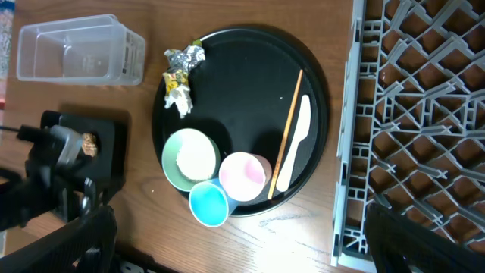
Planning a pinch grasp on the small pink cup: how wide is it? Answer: approx. 7.9 centimeters
